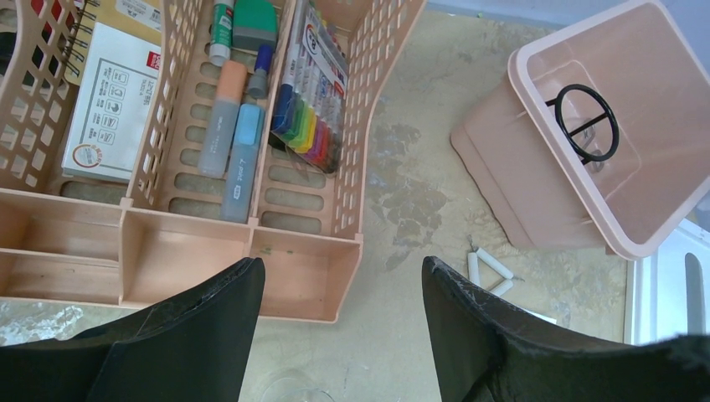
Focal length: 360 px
Check the distance from my fingertips to the organizer seen at (74,234). (in centimeters) Number only.

25.1

In the approach direction, what's the distance between the fingertips and the pink plastic tub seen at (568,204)? (in centimeters) Number only.

14.2

The pink plastic tub sits on which side of the fingers, left or right?

right

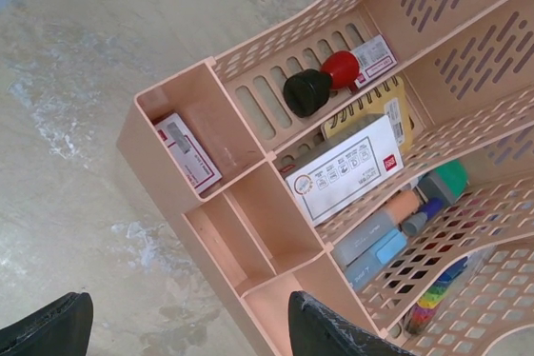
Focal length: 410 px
Check the distance from my fingertips to the peach organizer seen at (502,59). (in centimeters) Number only.

39.5

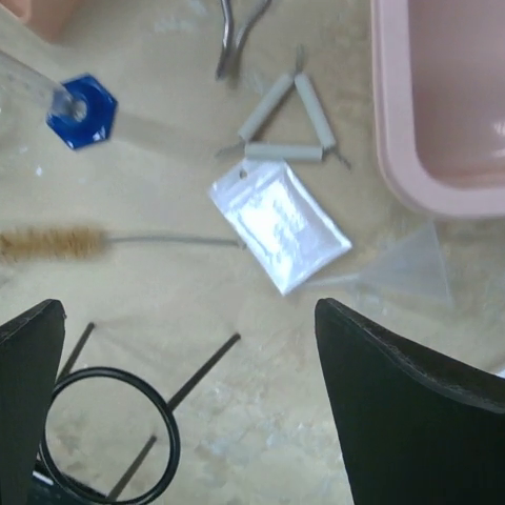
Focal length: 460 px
Check the distance from my fingertips to the pink plastic tub seen at (502,73). (in centimeters) Number only.

29.2

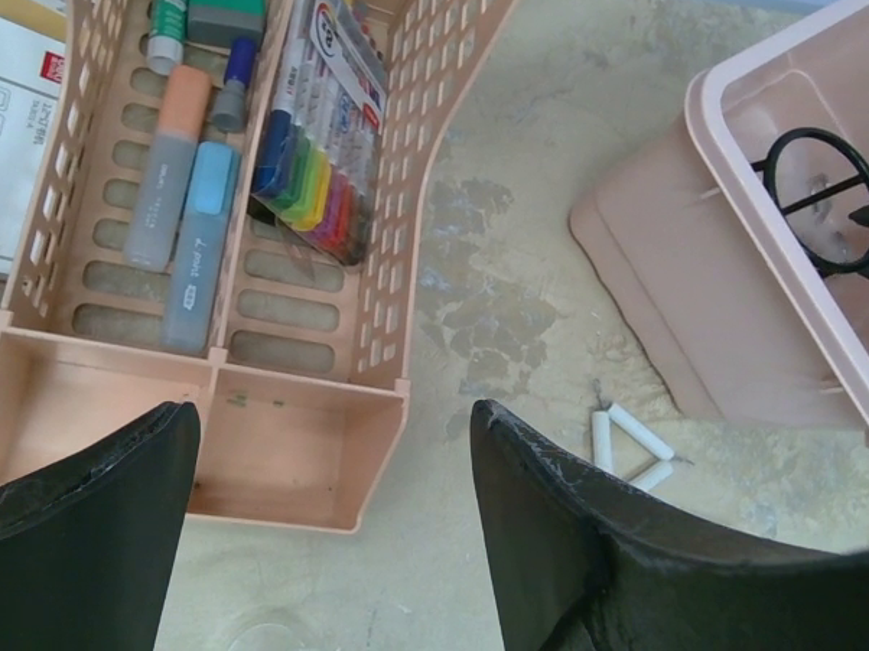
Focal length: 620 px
Check the distance from my fingertips to the organizer seen at (25,380). (in centimeters) Number only.

18.7

